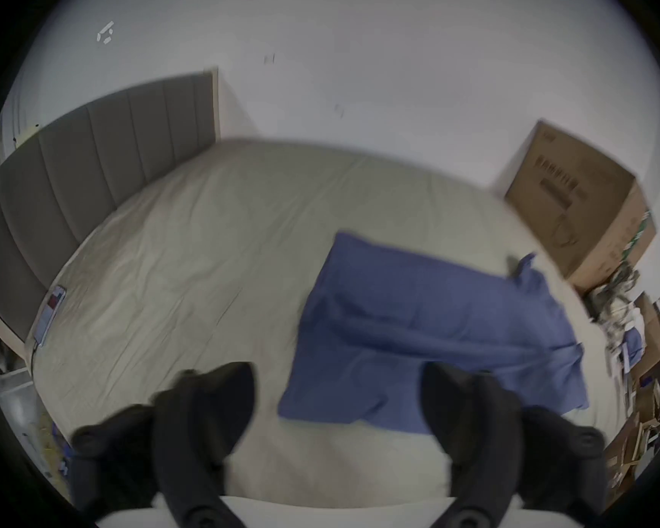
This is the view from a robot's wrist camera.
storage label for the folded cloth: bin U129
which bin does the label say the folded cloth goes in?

the folded cloth goes in bin U129.

Is pixel x=405, y=216 at less than 100 cm from the camera?

Yep

Can you tell me which is farther away, pixel x=277, y=111 or pixel x=274, y=357?

pixel x=277, y=111

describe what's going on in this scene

a wide-angle view looks over a bed with a pale beige sheet and a padded grey headboard on the left. a piece of blue fabric is spread out on the bed, with two black gripper arms in front of it. a cardboard box and some clutter sit off to the right, against a white wall.

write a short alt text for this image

two black robot grippers in front of a blue cloth laid out on a beige bed.

What's the camera's distance to the point @ x=428, y=328? In centimeters, please. Roughly is fine. Number only.

29

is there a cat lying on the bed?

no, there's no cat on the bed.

